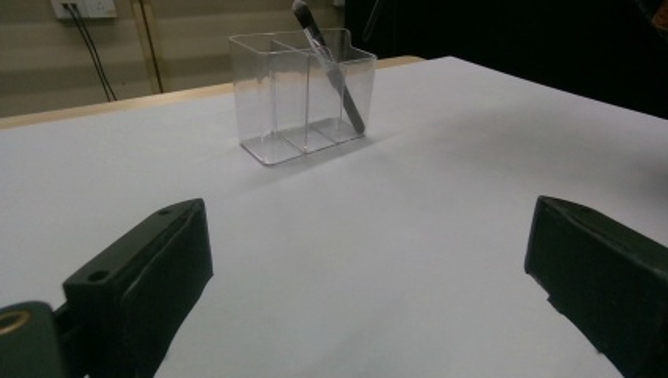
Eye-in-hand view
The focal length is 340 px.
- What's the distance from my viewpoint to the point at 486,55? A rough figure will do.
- about 1167 mm
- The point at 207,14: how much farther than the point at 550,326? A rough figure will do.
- about 1205 mm
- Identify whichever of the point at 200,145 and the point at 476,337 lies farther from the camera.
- the point at 200,145
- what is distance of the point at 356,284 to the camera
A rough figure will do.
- about 210 mm
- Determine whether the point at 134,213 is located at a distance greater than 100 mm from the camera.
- yep
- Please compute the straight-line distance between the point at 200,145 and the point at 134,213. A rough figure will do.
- about 106 mm
